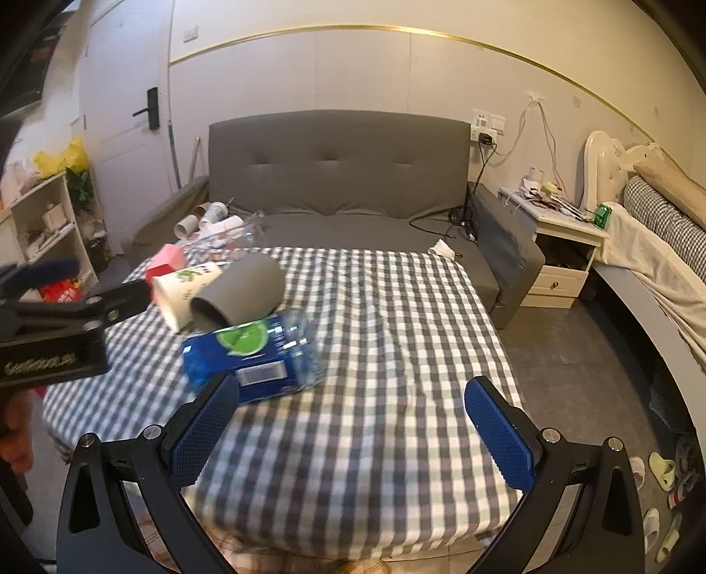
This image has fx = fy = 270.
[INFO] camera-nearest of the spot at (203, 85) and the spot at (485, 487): the spot at (485, 487)
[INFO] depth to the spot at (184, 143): 105 cm
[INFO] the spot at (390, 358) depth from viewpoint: 26 cm
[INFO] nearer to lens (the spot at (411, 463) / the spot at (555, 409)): the spot at (411, 463)
